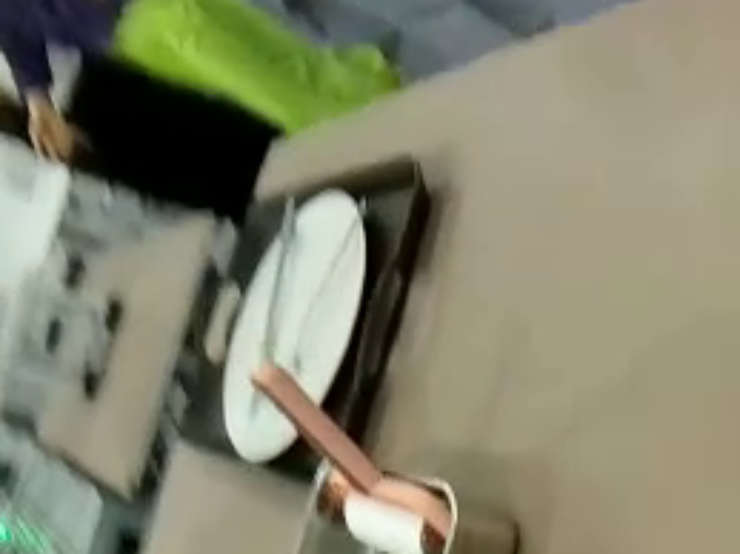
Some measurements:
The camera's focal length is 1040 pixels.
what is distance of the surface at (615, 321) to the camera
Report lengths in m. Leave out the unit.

0.586

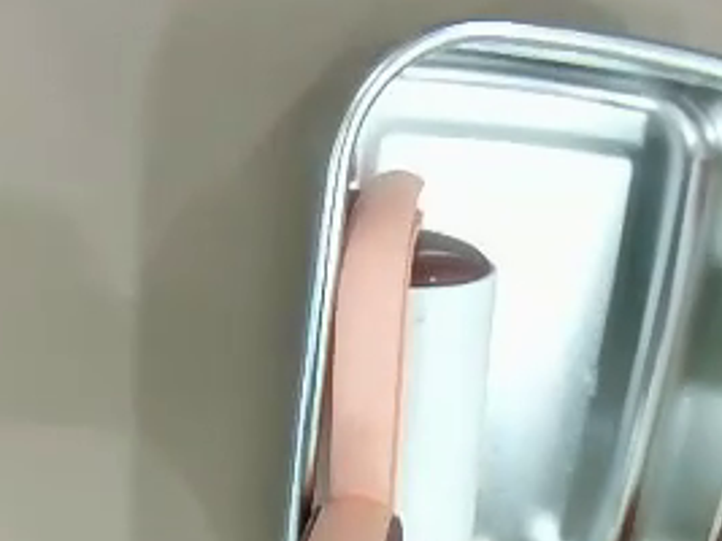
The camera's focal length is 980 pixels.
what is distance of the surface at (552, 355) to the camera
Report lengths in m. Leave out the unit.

0.261

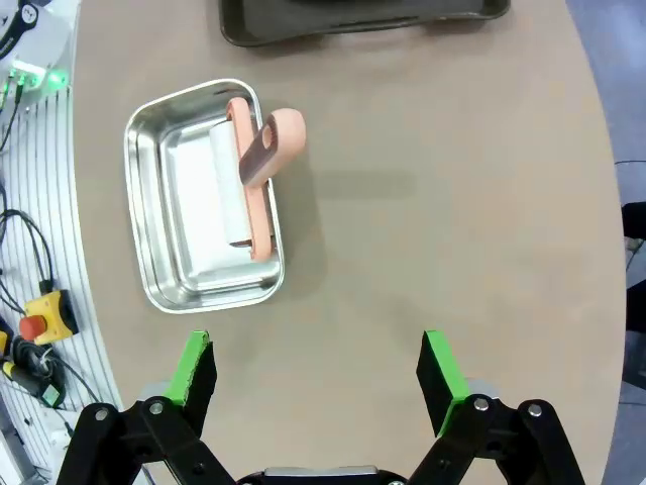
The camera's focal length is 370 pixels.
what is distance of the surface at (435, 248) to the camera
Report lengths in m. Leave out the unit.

0.318

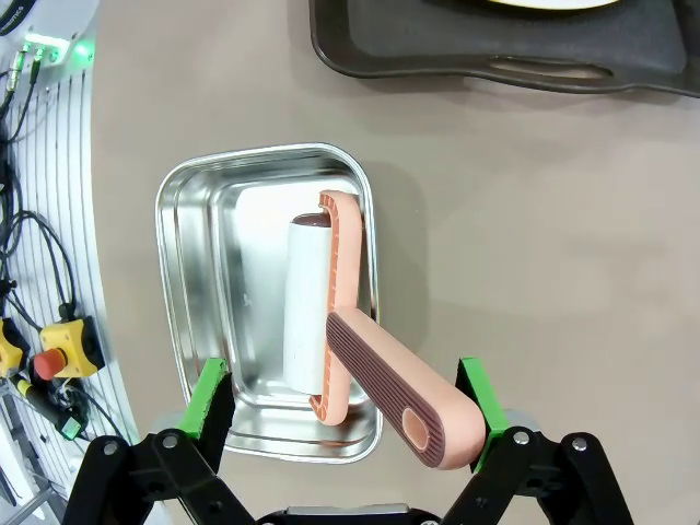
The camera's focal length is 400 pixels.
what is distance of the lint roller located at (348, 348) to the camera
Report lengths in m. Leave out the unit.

0.175

